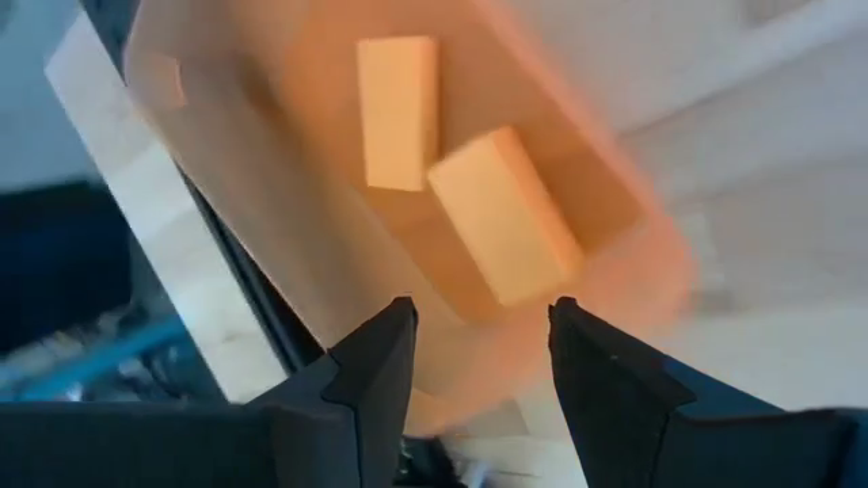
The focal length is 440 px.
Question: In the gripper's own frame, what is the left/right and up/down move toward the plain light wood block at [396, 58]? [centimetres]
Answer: left: 2.6 centimetres, up: 6.7 centimetres

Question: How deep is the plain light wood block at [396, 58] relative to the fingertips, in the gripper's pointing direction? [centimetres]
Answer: 8.8 centimetres

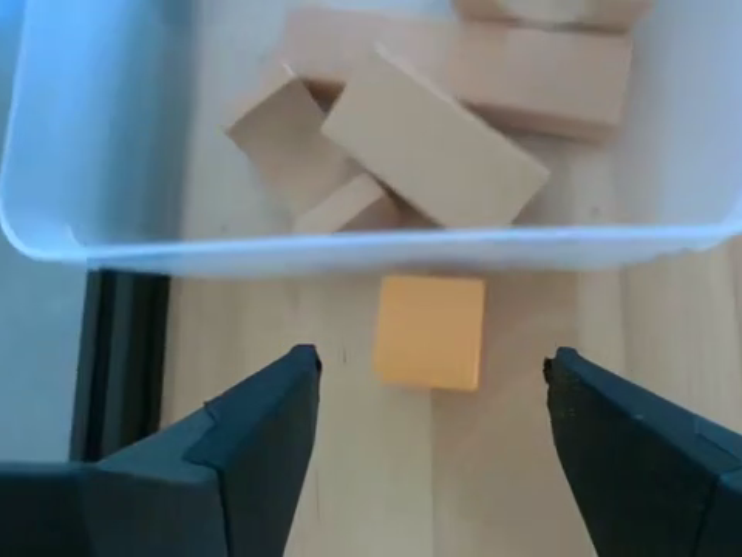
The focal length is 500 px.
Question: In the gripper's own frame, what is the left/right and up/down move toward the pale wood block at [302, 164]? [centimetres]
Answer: left: 4.0 centimetres, up: 3.5 centimetres

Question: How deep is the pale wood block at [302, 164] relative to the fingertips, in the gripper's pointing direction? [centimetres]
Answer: 7.8 centimetres

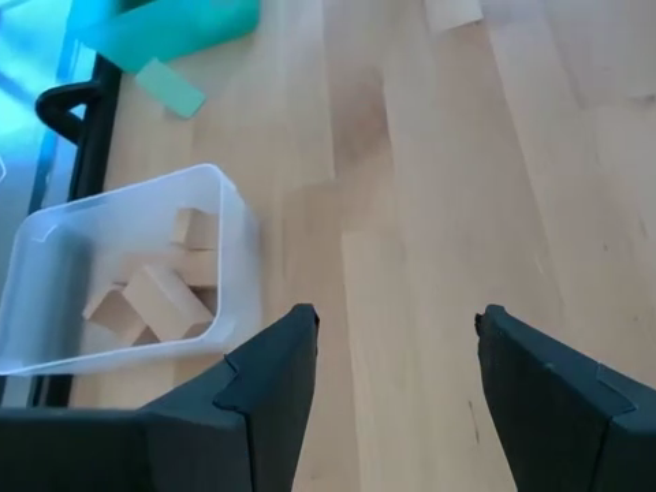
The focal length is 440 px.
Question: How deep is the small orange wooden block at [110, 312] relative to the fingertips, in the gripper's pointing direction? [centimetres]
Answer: 21.6 centimetres

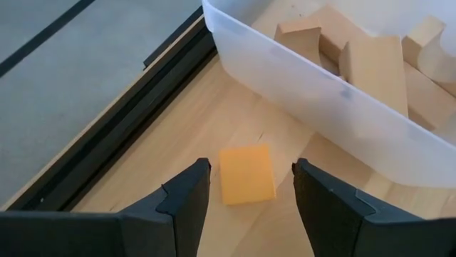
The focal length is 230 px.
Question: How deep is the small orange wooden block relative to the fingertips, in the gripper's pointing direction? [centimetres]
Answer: 2.8 centimetres

